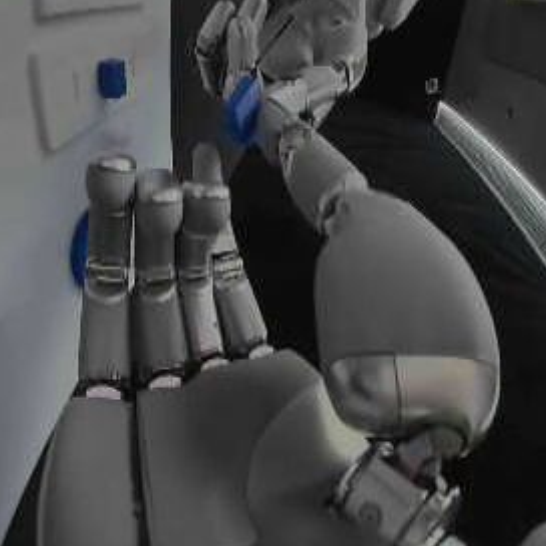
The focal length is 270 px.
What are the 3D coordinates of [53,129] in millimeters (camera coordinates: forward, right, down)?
(125, -140, -64)

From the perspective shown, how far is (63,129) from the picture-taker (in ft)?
0.436

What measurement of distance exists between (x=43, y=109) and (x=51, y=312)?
123 mm

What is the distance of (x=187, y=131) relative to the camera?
0.360m

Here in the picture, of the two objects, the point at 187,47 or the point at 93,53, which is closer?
the point at 93,53

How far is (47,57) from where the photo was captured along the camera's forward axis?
100 millimetres

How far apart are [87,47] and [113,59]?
24 mm

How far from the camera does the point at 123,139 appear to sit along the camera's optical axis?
21.2cm

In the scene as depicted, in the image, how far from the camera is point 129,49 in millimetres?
175

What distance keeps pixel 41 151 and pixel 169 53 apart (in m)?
0.178

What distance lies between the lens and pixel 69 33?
0.112 meters

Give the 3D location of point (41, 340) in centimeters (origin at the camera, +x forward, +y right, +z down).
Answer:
(16.4, -17.6, 5.2)

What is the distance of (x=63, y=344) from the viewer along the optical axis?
7.52 inches

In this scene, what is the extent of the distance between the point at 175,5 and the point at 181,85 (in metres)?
0.089

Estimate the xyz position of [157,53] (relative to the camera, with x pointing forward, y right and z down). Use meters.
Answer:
(0.218, -0.120, -0.173)

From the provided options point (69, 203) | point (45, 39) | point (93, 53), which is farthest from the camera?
point (69, 203)

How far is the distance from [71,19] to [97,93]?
5.0cm

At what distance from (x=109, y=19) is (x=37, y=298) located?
0.575 ft

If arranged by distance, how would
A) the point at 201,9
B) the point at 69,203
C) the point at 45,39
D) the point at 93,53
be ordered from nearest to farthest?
1. the point at 45,39
2. the point at 93,53
3. the point at 69,203
4. the point at 201,9

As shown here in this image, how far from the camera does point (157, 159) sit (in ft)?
0.944

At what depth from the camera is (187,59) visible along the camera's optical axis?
0.292 metres

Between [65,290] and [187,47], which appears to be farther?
[187,47]
